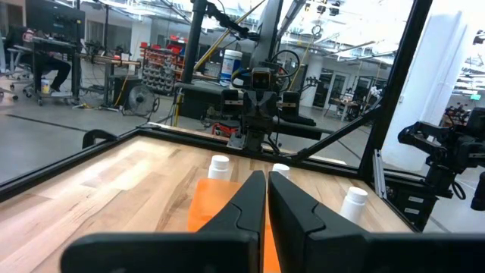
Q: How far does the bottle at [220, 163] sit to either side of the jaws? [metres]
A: I'd say 0.056 m left.
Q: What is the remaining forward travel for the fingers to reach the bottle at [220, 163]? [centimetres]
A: 30.8 cm more.
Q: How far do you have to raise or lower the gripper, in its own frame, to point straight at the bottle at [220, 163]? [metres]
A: Move 0.139 m down.
